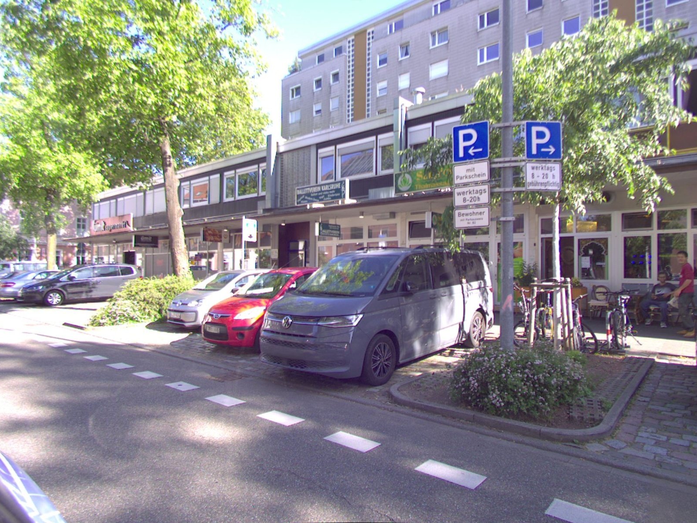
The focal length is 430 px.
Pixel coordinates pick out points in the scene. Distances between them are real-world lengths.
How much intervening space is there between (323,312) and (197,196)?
24.7 meters

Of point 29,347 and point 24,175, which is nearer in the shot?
point 29,347

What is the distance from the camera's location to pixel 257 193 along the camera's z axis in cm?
2201

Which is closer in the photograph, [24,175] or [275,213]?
[275,213]

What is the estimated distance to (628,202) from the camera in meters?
11.4

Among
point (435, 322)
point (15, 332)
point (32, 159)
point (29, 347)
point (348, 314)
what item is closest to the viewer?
point (348, 314)

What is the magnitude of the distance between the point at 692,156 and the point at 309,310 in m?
10.7

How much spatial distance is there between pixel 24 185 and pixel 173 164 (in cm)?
1454

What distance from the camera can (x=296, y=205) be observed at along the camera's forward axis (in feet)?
66.2

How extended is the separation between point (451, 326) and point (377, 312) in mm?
2014

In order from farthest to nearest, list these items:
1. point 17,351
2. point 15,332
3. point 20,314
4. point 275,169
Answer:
point 275,169 → point 20,314 → point 15,332 → point 17,351

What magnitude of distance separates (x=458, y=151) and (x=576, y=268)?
9.05m

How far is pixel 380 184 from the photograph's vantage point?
16.9 m

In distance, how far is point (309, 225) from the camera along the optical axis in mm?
20331

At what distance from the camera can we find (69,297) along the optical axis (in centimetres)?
1859

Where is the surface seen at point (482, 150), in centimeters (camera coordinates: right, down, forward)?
(149, -119, 478)

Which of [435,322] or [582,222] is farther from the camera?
[582,222]

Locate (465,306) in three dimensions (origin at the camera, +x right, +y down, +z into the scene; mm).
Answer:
(2075, 762, 7606)

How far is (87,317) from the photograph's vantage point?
14.5m

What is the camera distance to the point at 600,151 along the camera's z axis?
22.6ft

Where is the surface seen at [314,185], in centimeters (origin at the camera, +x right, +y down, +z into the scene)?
(-149, -329, 1924)

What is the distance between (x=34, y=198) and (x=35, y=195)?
17cm

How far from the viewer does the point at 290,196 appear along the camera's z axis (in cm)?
2030
